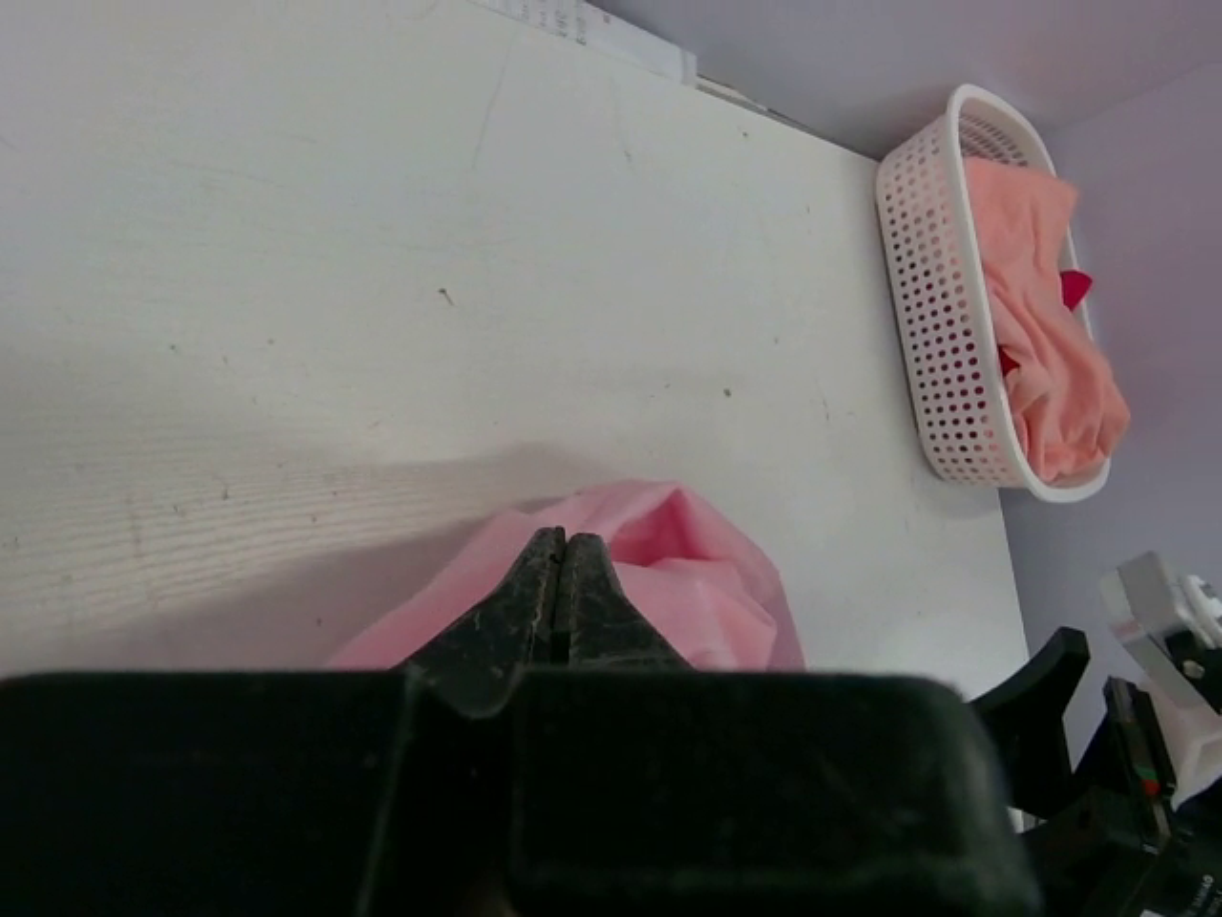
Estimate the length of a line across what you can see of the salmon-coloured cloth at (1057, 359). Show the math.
Real size ≈ 28.2 cm
Opposite edges: (1011, 167), (1084, 470)
Apparent size = √((1084 - 1011)² + (470 - 167)²) = 312 px
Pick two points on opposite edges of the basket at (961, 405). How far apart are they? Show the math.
Real size ≈ 31.1 cm
Opposite edges: (949, 100), (1019, 485)
Apparent size = √((1019 - 949)² + (485 - 100)²) = 391 px
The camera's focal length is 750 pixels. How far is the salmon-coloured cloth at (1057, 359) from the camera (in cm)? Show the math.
Depth = focal length · real size / apparent size = 750 · 28.2 / 312 = 67.8 cm
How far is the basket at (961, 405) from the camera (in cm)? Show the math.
Depth = focal length · real size / apparent size = 750 · 31.1 / 391 = 59.7 cm
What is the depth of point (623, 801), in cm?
3.1
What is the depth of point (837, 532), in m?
0.549
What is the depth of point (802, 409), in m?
0.544
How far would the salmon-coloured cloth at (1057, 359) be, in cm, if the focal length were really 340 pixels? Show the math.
Depth = focal length · real size / apparent size = 340 · 28.2 / 312 = 30.7 cm
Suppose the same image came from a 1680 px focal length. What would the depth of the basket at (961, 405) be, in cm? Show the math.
Depth = focal length · real size / apparent size = 1680 · 31.1 / 391 = 133.6 cm
